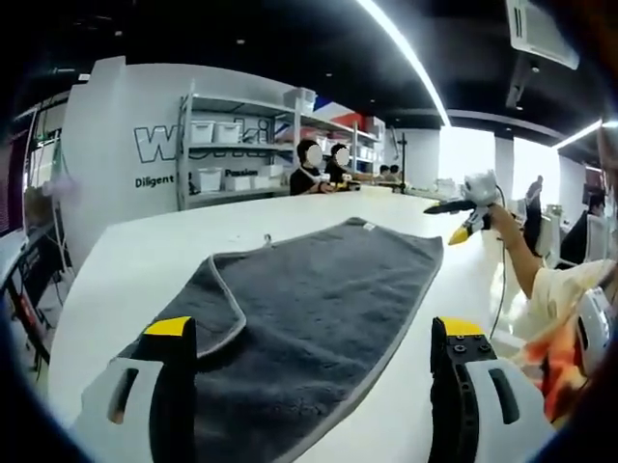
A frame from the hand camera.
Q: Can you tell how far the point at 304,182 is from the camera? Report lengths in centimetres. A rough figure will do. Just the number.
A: 178
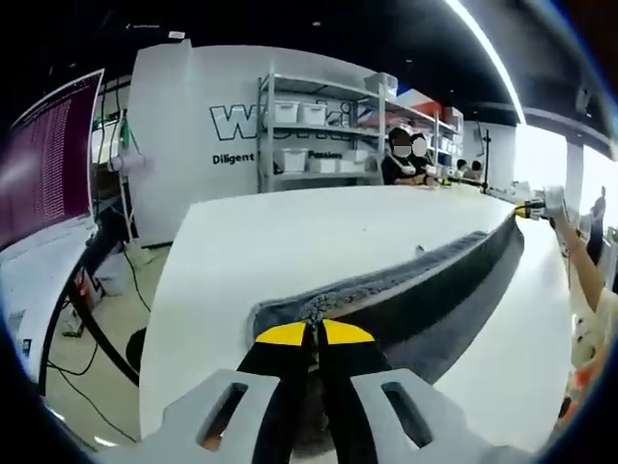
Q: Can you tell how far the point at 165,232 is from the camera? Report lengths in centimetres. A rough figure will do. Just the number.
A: 207
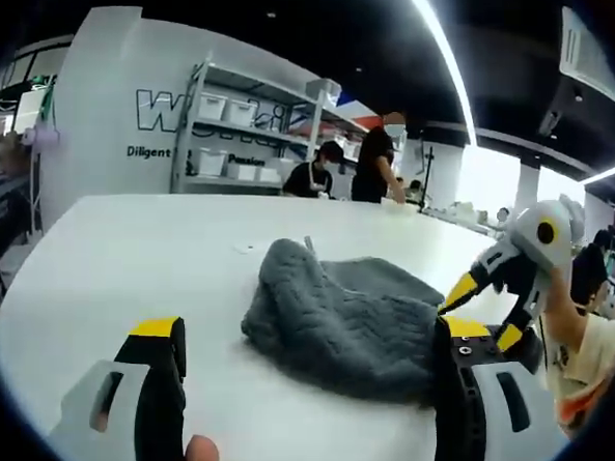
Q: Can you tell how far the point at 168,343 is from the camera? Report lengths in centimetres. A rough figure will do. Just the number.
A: 7
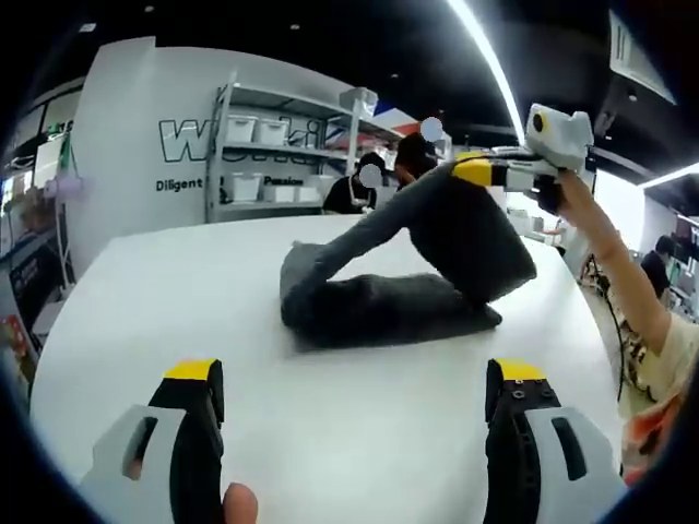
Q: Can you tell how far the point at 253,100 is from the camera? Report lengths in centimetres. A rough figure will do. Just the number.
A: 179
